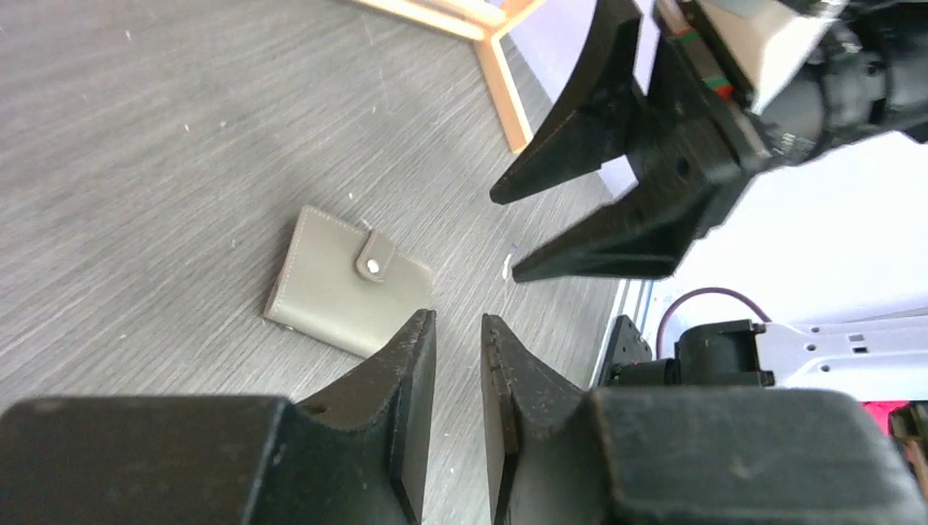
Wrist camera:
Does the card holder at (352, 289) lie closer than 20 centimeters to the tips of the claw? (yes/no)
Yes
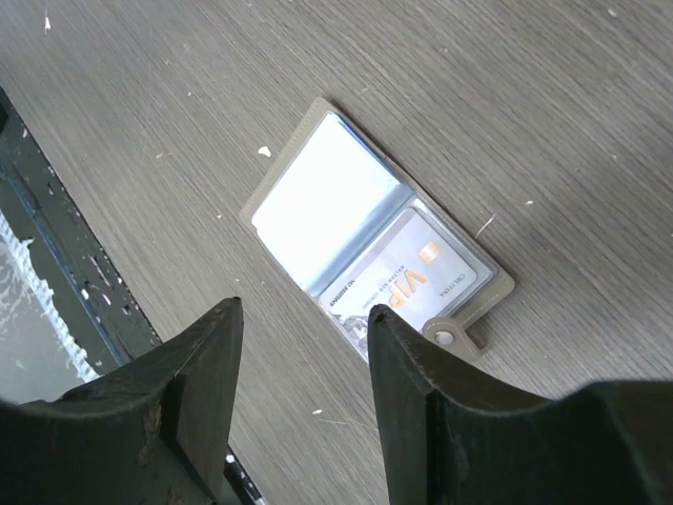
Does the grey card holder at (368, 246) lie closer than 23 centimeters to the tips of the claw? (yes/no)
Yes
